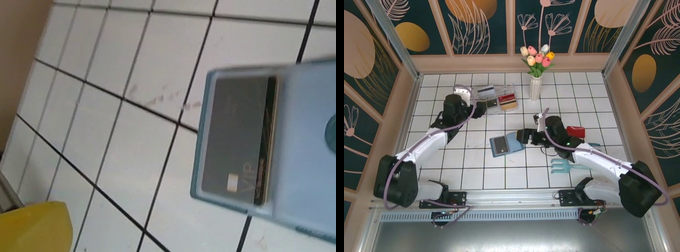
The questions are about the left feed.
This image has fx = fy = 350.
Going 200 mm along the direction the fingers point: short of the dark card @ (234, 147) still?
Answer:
No.
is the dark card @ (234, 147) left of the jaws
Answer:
No.
